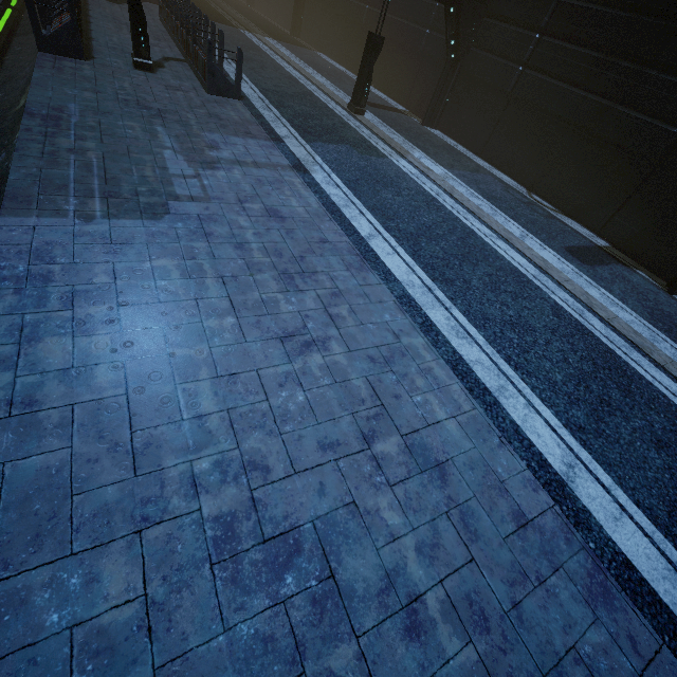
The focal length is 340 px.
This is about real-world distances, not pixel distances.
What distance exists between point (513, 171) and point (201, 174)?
40.0 ft

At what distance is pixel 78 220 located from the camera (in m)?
4.71

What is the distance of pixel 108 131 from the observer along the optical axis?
6785 millimetres

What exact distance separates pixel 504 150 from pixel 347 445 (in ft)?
48.6

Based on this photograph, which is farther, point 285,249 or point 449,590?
point 285,249

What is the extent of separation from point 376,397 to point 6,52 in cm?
1644

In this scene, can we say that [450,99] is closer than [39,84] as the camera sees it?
No

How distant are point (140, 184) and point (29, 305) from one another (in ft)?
10.4

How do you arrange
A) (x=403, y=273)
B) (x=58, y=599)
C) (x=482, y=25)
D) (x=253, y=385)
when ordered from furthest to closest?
(x=482, y=25) → (x=403, y=273) → (x=253, y=385) → (x=58, y=599)

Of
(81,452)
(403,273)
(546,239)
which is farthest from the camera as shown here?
(546,239)

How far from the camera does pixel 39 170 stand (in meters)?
5.26

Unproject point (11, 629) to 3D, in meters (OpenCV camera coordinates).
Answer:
(-1.96, 1.75, 2.03)

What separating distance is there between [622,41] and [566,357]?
426 inches

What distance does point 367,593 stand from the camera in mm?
2643

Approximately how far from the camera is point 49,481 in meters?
2.58

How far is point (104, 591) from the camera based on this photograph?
2.25 meters

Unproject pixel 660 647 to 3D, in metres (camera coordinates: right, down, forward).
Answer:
(2.81, 2.70, 2.96)

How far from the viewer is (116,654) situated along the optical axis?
2078 mm

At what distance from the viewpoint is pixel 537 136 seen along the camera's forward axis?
40.7 feet

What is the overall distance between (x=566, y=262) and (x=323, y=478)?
28.9 feet

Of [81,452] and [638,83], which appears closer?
[81,452]

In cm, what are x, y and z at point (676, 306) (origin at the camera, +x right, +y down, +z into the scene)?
(873, -83, 874)

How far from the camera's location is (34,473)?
2.59m
